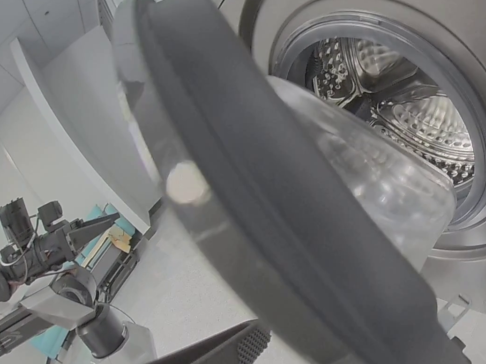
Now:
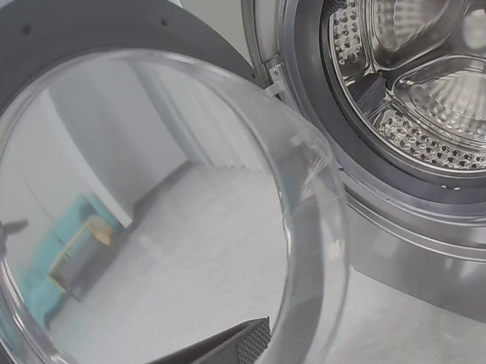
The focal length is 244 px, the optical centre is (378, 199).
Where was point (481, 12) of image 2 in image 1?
hidden
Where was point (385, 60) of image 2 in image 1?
[369, 83]
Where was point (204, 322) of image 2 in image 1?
[228, 313]
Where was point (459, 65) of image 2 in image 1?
[427, 91]
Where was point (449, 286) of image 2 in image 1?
[424, 275]
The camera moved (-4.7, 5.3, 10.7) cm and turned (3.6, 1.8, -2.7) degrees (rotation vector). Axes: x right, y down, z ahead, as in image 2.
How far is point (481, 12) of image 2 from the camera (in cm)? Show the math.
In image 1: hidden, so can't triangulate
Depth by eye ≈ 33.1 cm
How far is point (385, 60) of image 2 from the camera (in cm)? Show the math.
In image 1: (369, 83)
Lens distortion: too large to triangulate
Depth by eye ≈ 50.9 cm
